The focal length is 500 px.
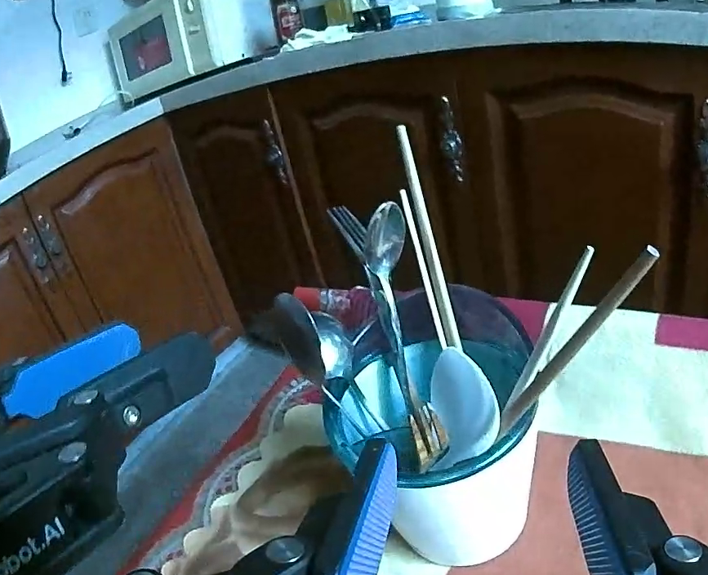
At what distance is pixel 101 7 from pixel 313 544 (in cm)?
190.0

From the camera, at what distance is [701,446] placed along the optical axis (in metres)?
0.287

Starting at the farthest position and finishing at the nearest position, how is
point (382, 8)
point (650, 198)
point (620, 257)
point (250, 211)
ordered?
point (250, 211) → point (382, 8) → point (620, 257) → point (650, 198)

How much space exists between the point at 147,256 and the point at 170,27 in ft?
2.142

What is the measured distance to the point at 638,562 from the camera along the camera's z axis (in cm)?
6.5

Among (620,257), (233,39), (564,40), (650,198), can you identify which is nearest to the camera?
(564,40)

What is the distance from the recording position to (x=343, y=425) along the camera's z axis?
0.275 metres

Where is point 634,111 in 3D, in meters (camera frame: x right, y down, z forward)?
(0.370, -0.253, 0.587)

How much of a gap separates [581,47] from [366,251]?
0.526 metres

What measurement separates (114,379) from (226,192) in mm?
1126

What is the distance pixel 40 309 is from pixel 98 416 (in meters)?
1.101

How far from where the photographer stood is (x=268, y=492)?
15.44 inches

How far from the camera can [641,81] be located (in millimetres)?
557

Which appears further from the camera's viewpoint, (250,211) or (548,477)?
(250,211)

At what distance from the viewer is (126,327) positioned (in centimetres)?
17.7

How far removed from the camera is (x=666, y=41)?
0.492 meters

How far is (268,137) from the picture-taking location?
1.009 metres

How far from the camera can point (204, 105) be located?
1.081m

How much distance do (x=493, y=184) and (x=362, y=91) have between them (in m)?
0.281

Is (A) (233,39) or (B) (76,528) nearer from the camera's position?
(B) (76,528)

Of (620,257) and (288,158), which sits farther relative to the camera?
(288,158)

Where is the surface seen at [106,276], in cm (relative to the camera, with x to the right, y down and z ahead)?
(-60.7, -3.6, 112.1)

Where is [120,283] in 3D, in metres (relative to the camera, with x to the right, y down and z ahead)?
(-0.583, -0.021, 1.155)
